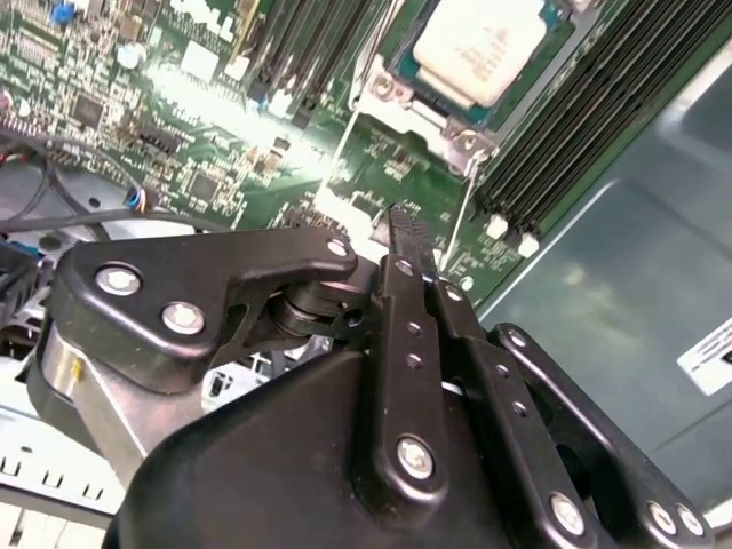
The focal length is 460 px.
> Could you tell me how far apart the spot at pixel (594, 259) and the spot at pixel (236, 71) really are?
17.2 cm
> Based on this photo, what's the distance between the spot at pixel (355, 379) and the spot at pixel (719, 440)?
11.7 cm
> Depth reading at the spot at pixel (32, 26)?
18.4 cm
> For this image, determine the depth of the spot at pixel (355, 379).
8.2 cm
> How far into the scene is the spot at pixel (594, 259), counting from the camera?
20.4 cm
> Depth estimate for the spot at pixel (719, 440), please.
12.9 cm
> I'd like to know the distance between the spot at pixel (32, 26) and the spot at pixel (323, 25).
11.9 cm
> Let me know the depth of the spot at pixel (540, 70).
19.4 cm
